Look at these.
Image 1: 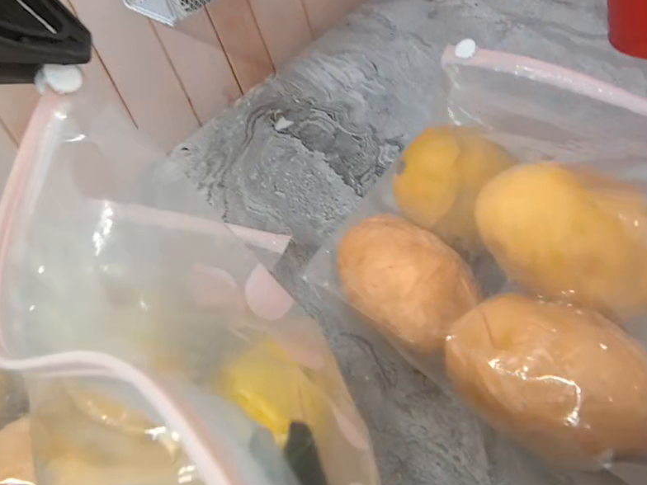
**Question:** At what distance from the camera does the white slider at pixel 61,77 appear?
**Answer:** 18.8 cm

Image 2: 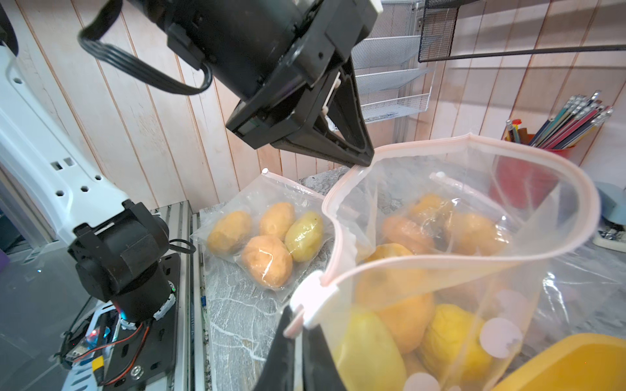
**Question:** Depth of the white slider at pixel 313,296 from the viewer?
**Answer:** 8.2 cm

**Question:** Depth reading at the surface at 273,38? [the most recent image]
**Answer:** 10.3 cm

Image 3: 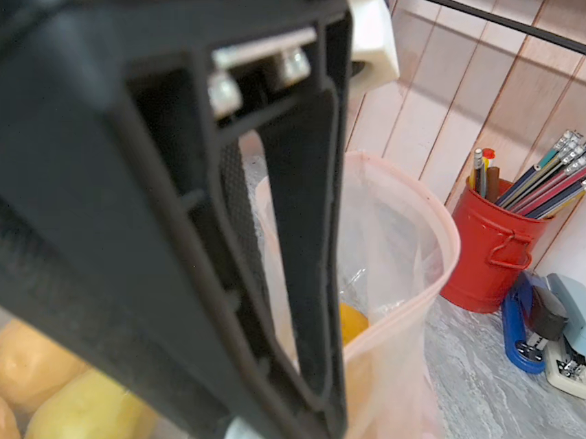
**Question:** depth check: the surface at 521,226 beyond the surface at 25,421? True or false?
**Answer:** true

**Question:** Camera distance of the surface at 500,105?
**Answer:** 61.6 cm

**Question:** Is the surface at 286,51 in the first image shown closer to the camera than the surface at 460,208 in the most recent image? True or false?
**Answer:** false

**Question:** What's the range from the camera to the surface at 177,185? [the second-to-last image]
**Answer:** 58.8 cm

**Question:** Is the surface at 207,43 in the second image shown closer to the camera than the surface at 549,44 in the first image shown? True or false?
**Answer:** true

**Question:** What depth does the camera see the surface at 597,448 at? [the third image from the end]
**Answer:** 24.4 cm

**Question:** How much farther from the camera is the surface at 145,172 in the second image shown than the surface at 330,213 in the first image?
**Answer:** 10.4 cm

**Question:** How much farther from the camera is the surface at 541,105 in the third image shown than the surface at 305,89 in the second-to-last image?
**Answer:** 46.7 cm

